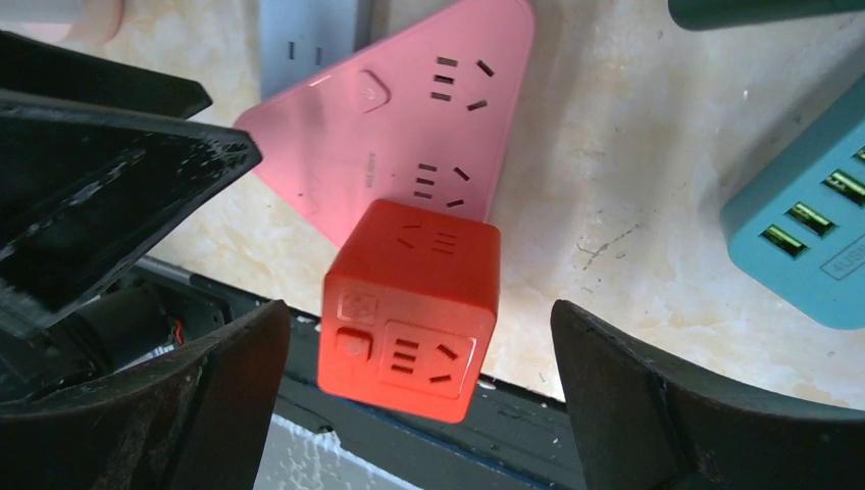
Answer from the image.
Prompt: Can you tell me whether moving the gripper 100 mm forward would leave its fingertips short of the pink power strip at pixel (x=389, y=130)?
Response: nope

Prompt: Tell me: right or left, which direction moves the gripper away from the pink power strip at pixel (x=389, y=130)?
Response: right

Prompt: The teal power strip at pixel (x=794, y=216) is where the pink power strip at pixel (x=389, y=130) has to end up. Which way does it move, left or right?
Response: right

